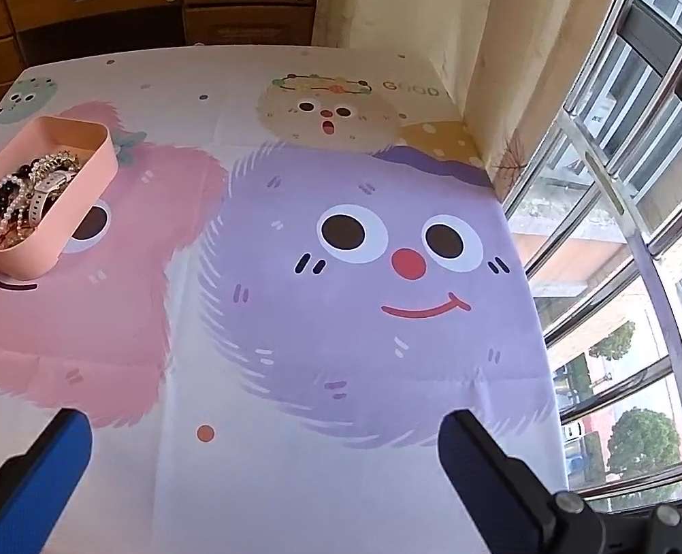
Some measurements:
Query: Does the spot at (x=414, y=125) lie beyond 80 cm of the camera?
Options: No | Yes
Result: No
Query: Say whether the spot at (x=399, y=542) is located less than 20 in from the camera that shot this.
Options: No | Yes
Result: Yes
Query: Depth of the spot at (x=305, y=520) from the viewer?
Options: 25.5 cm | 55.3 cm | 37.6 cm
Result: 25.5 cm
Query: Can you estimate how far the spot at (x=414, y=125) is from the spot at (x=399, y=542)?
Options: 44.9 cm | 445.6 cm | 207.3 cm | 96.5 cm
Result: 44.9 cm
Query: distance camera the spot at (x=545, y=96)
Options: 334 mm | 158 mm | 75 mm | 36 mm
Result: 334 mm
